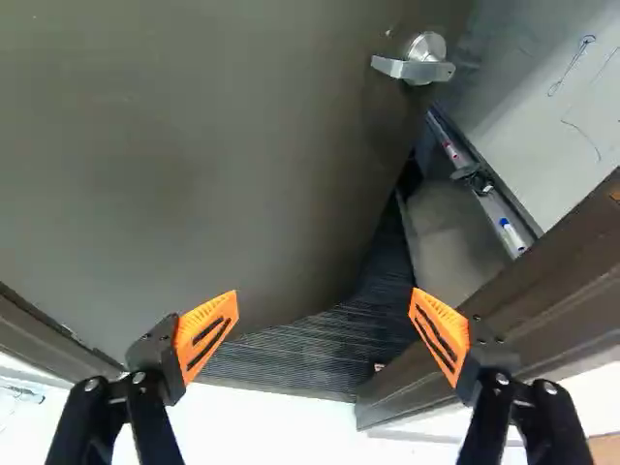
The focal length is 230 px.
How long would a straight line from the spot at [370, 399] to the door @ [193, 145] be?
A) 830mm B) 484mm
=> A
farther from camera: the door @ [193, 145] or the spot at [467, 200]?
A) the door @ [193, 145] B) the spot at [467, 200]
=> B
Taking 1200mm as the threshold, is the spot at [370, 399] beyond it from the camera?
A) Yes B) No
=> B
Is the spot at [343, 259] less than 500mm away from where the picture was taken?
A) Yes B) No
=> B
Is the spot at [320, 77] nearer the camera than the spot at [197, 356], or is it the reverse?
A) the spot at [197, 356] B) the spot at [320, 77]
=> A
